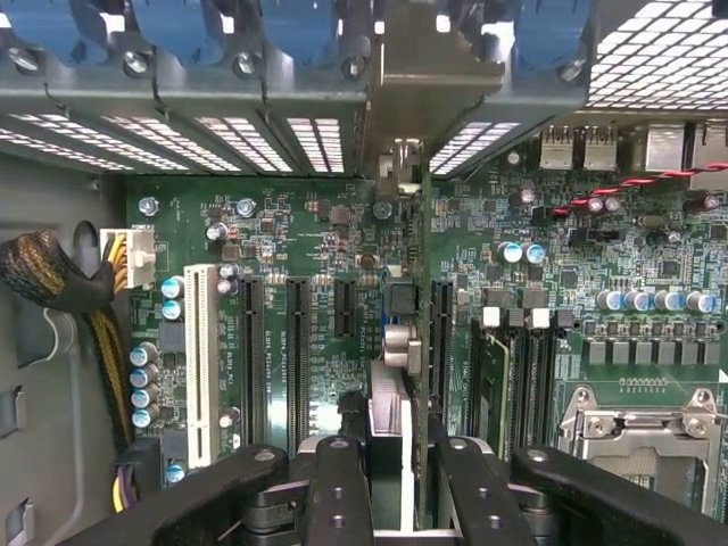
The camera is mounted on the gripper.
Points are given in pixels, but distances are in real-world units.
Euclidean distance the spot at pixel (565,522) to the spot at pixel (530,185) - 139 millimetres
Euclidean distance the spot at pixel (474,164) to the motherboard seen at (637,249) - 95 millimetres
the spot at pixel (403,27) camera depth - 78 millimetres
